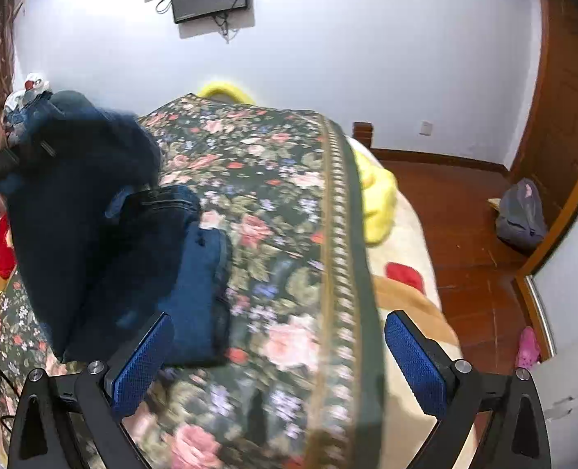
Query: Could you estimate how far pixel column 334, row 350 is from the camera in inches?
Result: 8.3
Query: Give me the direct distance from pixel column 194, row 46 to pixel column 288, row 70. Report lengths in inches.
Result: 21.6
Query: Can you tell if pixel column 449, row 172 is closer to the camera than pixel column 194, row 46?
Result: Nope.
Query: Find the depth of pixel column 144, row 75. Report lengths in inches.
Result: 43.5
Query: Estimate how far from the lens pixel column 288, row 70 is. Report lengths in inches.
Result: 45.9
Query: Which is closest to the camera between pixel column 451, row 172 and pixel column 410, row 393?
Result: pixel column 410, row 393
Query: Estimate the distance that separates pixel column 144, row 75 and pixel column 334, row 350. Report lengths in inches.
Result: 65.5
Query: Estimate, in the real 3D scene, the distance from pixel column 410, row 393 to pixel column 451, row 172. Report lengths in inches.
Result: 67.6
